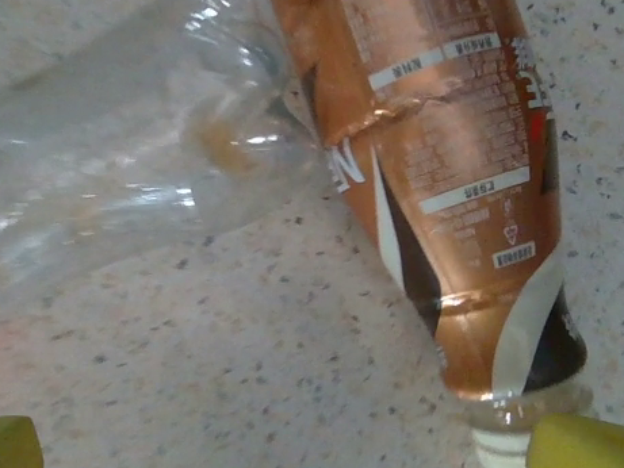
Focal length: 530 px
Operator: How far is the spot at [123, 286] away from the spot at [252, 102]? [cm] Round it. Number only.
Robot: 8
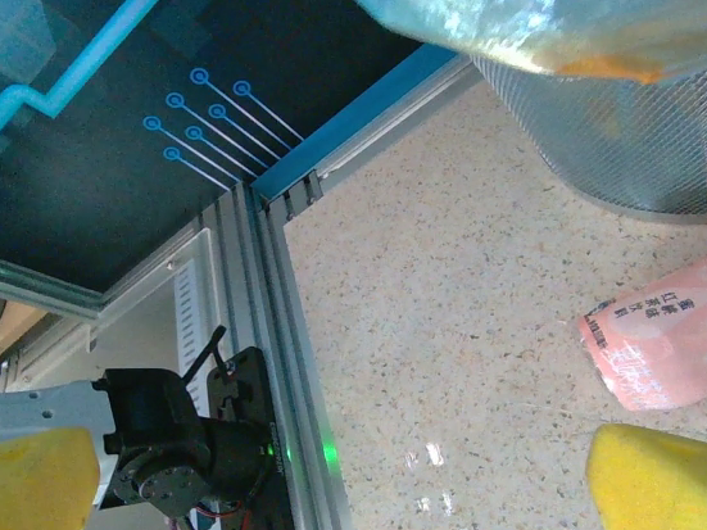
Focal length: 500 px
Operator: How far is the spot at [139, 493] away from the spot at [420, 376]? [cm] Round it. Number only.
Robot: 20
